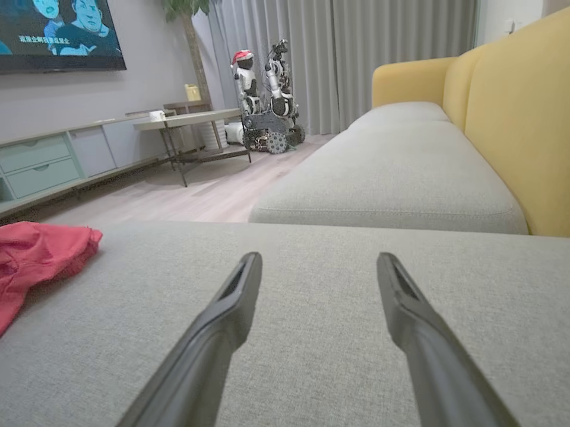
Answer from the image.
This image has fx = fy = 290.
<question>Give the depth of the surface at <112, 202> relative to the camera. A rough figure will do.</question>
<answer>211 cm</answer>
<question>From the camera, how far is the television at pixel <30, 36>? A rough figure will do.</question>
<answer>204 cm</answer>
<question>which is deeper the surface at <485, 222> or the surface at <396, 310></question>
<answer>the surface at <485, 222></answer>
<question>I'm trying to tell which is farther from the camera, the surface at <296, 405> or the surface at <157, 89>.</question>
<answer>the surface at <157, 89></answer>
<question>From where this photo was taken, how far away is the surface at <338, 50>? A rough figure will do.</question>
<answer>337 cm</answer>
